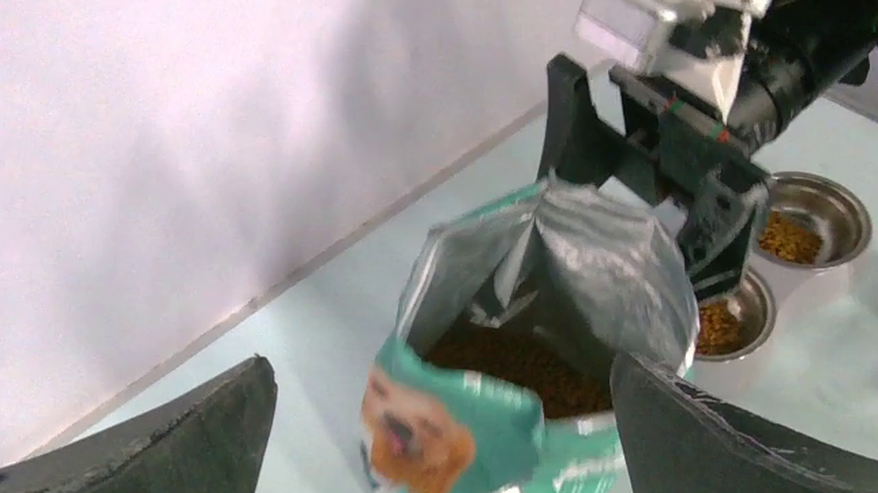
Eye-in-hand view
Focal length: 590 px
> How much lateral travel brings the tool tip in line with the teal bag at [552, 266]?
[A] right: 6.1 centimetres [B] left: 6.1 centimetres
A
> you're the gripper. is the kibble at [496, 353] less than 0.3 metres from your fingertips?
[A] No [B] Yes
B
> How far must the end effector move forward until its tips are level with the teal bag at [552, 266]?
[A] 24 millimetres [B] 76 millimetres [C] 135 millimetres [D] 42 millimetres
C
